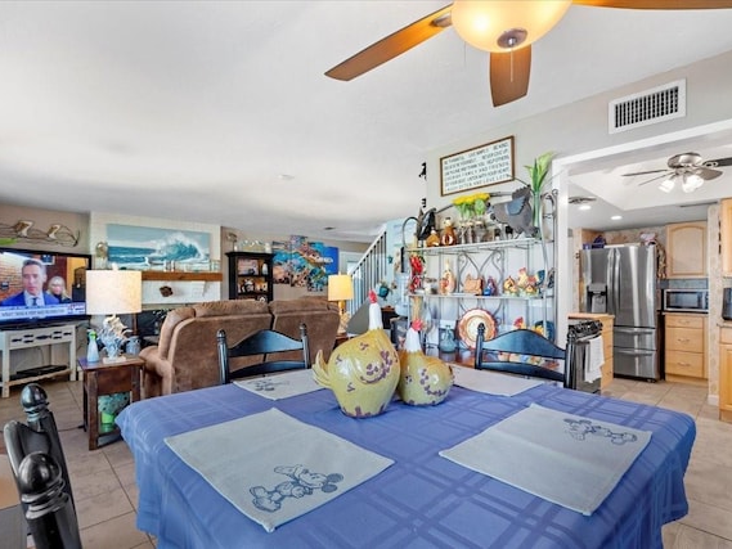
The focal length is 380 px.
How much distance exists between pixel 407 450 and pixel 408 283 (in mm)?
2296

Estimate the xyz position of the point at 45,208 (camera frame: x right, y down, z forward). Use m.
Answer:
(-4.34, -0.89, 5.17)

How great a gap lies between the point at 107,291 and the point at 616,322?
5.48 meters

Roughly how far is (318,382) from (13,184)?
4.57 m

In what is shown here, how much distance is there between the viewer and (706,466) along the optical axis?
251cm

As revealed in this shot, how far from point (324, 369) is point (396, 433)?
0.34 meters

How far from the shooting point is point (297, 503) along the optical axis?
628mm

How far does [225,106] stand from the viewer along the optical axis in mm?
2350

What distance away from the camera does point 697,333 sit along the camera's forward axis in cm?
449

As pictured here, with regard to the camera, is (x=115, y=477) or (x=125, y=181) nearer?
(x=115, y=477)

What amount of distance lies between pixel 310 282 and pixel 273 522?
7.59 metres

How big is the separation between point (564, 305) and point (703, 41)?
1451 mm

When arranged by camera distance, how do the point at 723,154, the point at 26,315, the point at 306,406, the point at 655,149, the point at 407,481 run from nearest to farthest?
the point at 407,481
the point at 306,406
the point at 655,149
the point at 723,154
the point at 26,315

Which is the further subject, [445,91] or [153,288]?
[153,288]

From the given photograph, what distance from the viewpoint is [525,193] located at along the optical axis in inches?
91.7

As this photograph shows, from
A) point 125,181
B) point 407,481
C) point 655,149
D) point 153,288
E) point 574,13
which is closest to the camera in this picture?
point 407,481

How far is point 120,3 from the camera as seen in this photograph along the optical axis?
1489 millimetres

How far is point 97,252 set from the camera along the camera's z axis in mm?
5446

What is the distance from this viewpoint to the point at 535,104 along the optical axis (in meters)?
2.32

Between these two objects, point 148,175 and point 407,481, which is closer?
point 407,481

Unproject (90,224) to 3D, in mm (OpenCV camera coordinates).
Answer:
(-3909, -712, 5419)

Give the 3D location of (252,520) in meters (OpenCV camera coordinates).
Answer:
(-0.17, 0.38, 0.59)

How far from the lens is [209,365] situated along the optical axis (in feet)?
9.83
